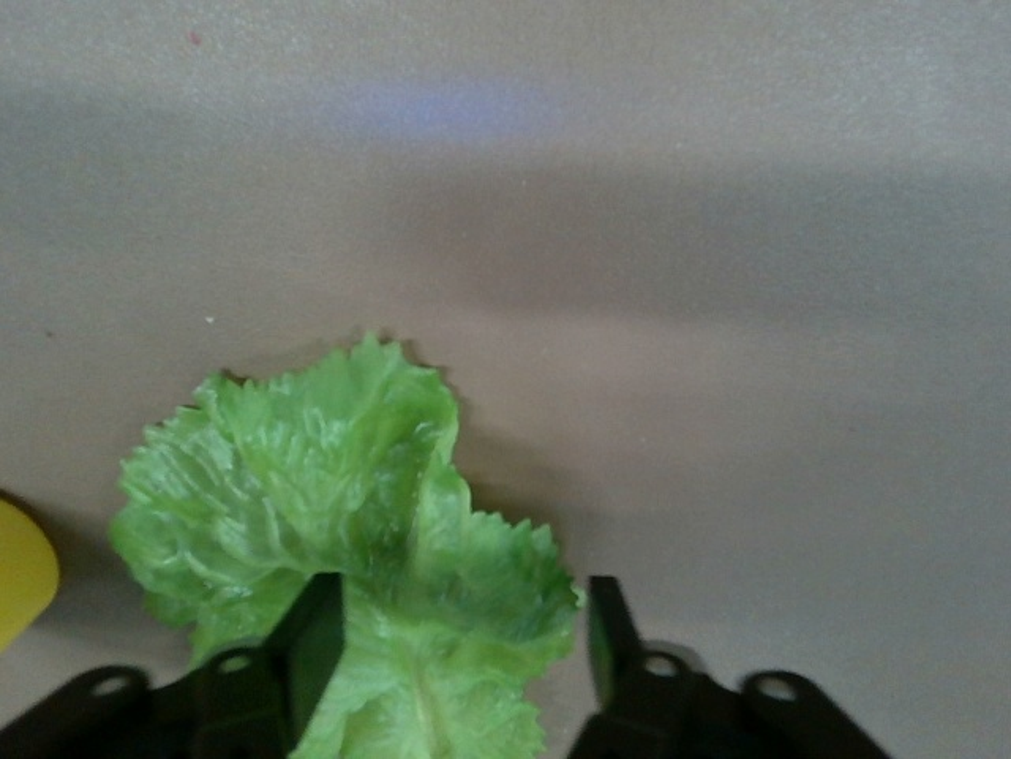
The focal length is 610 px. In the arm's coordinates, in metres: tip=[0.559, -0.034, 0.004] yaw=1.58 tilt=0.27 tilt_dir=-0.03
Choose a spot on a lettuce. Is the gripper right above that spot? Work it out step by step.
Lettuce: pixel (278, 481)
Spot straight below the gripper: (469, 604)
Error right in the picture ≈ -0.041 m
Error up in the picture ≈ 0.044 m
Picture right, in the arm's axes = (cos(yaw), sin(yaw)) = (cos(1.58), sin(1.58)) = (-0.009, 1.000)
Picture up, in the arm's axes = (-sin(yaw), cos(yaw)) = (-1.000, -0.009)
Move = error right × picture right + error up × picture up = -0.041 × (-0.009, 1.000) + 0.044 × (-1.000, -0.009) = (-0.044, -0.041) m
New position = tip + move = (0.559, -0.034) + (-0.044, -0.041) = (0.515, -0.075) m
Distance to move = √((-0.044)² + (-0.041)²) = 0.060 m
Lined up (within 0.02 m)? 0.060 ≥ 0.02, so no
